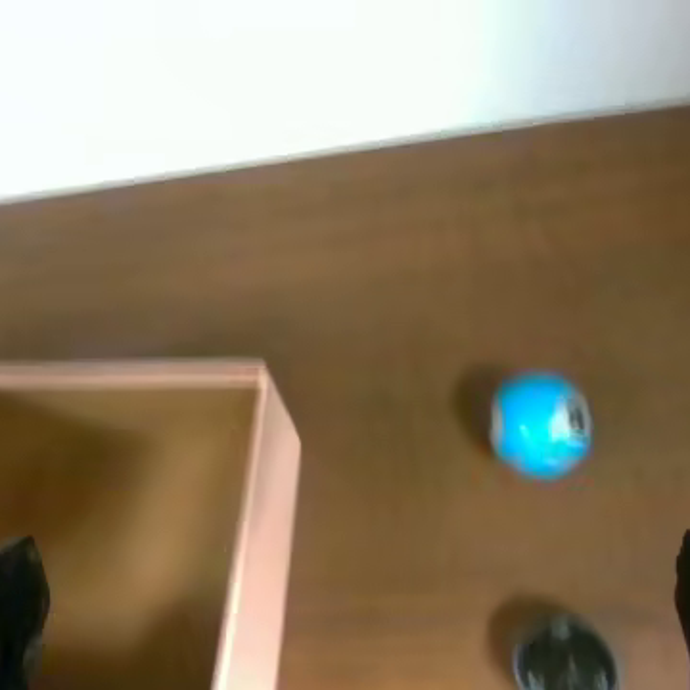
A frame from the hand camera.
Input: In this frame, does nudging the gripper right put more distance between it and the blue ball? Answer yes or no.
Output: no
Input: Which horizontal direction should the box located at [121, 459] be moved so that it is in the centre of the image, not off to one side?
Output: right
